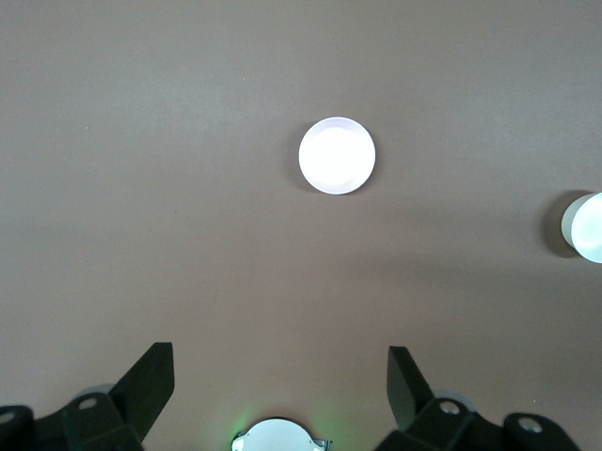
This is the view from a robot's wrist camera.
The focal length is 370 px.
Q: The spot at (325, 361) further away than the spot at (540, 160)? (Y/N)
A: Y
Q: Would the spot at (536, 287) be more than 40 cm from the camera in this shot? (Y/N)
A: Y
Q: Find the depth of the spot at (541, 78). Use cm. Round it. Tell me briefly.
A: Looks like 57 cm.
Q: I'd like the distance from the camera to the spot at (129, 82). Use cm. Round it. Tell me briefly.
A: Estimated at 61 cm.
Q: How far does the camera sit from the spot at (197, 31) (cm)? Round it. Tell me briefly.
A: The depth is 59 cm.
Q: What's the camera depth reading for the spot at (483, 251) (cm)? Round it. Tell me briefly.
A: 64 cm.
Q: Give an estimate of the distance between the spot at (541, 78) and the spot at (536, 287). Use cm. Round it. Tell me briefly.
A: My estimate is 35 cm.
